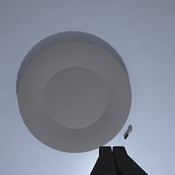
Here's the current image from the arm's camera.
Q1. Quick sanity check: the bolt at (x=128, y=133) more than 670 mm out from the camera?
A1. No

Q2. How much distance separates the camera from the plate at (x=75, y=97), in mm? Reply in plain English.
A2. Around 412 mm.

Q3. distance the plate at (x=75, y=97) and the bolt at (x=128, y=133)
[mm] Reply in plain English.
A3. Looks like 157 mm.

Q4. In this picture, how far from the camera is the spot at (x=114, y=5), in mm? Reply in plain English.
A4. It's 390 mm away.

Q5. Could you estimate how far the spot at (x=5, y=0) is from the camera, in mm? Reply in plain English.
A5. About 385 mm.

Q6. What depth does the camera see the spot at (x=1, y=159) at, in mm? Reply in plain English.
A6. Roughly 433 mm from the viewpoint.

